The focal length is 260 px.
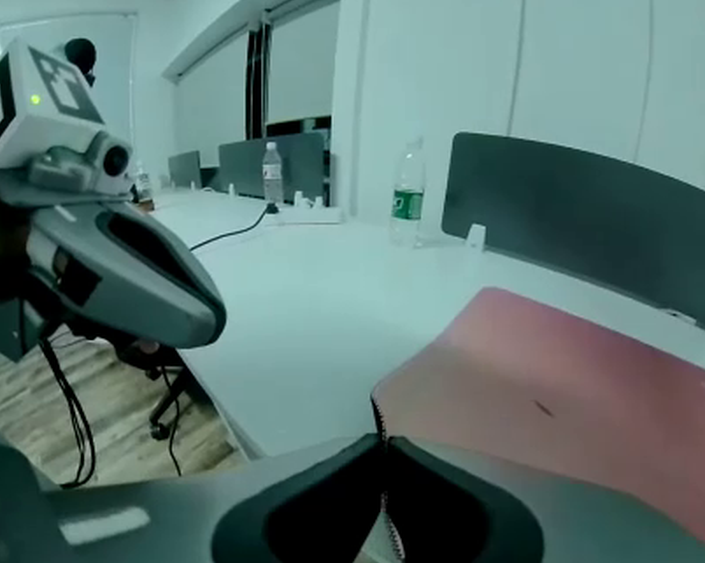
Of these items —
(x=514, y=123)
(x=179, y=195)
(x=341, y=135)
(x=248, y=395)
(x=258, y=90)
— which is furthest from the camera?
(x=179, y=195)

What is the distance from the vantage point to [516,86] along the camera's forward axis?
1.602ft

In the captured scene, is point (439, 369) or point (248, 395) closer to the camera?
point (248, 395)

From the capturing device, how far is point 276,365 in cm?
24.5

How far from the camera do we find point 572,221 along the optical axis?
41.3cm

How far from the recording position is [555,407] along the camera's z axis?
0.178 meters

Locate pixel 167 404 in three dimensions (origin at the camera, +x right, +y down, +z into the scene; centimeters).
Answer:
(-80.9, 50.0, 96.5)

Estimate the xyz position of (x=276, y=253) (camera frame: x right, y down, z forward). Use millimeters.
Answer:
(-151, -56, 524)

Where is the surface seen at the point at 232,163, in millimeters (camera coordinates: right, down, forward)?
(-576, -561, 1193)

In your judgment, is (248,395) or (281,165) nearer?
(248,395)

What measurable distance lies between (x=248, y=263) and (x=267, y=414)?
1.103 ft

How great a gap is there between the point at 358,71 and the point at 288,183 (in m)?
0.439

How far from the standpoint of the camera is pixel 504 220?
0.511 metres

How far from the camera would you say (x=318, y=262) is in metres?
0.484

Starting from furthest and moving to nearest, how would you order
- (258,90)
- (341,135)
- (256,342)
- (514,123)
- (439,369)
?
(258,90) > (341,135) > (514,123) > (256,342) > (439,369)

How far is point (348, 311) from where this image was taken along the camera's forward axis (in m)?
0.334

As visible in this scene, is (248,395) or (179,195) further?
(179,195)

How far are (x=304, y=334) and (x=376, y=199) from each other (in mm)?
656

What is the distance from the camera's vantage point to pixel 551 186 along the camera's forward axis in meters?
0.422

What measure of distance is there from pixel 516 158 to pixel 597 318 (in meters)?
0.343

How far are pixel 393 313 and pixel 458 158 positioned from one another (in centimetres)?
41.5

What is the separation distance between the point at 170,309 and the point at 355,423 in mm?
148

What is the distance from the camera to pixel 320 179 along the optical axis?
2.797ft
